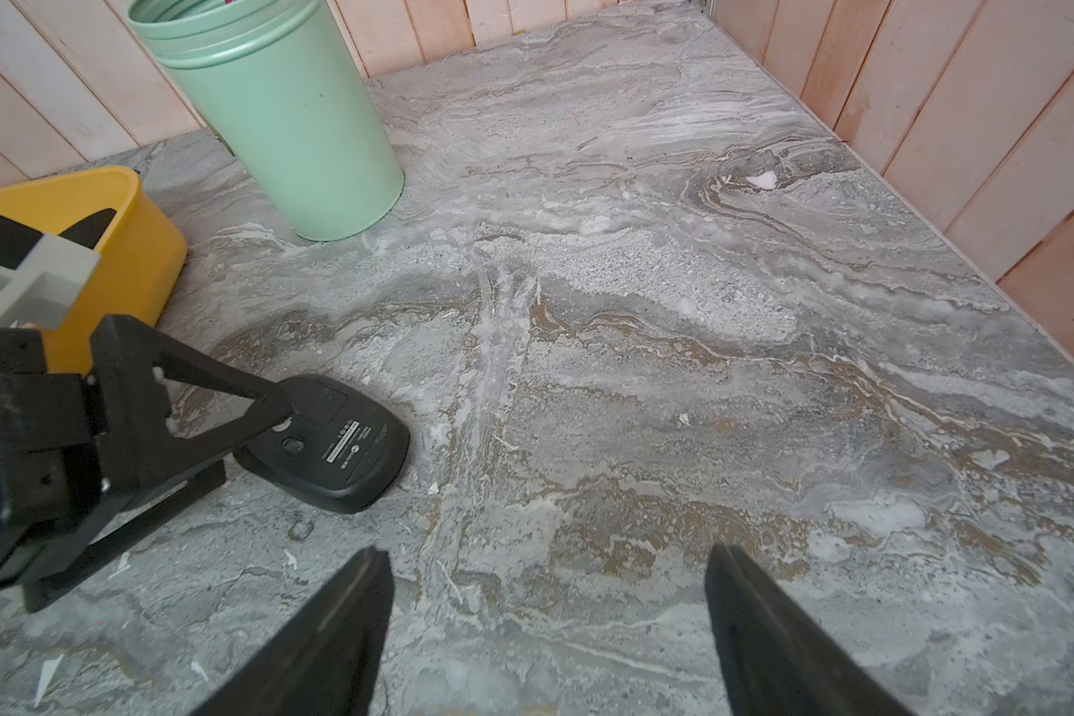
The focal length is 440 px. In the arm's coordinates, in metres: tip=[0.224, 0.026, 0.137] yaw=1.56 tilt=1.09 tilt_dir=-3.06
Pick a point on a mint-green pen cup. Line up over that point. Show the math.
Mint-green pen cup: pixel (278, 113)
Spot straight below the gripper: (603, 614)
Offset right in the image: about -0.191 m
Offset up in the image: about 0.255 m
Image right, in the arm's axes = (cos(yaw), sin(yaw)) = (cos(1.56), sin(1.56)) = (0.011, 1.000)
Image up, in the arm's axes = (-sin(yaw), cos(yaw)) = (-1.000, 0.011)
Move = offset right * image right + offset up * image up = -0.191 * (0.011, 1.000) + 0.255 * (-1.000, 0.011) = (-0.257, -0.188) m
Goal = tip + move = (0.224, 0.026) + (-0.257, -0.188) = (-0.033, -0.162) m
Distance to move = sqrt((-0.257)^2 + (-0.188)^2) = 0.318 m
Lined up to begin with (within 0.02 m)? 0.318 >= 0.02, so no
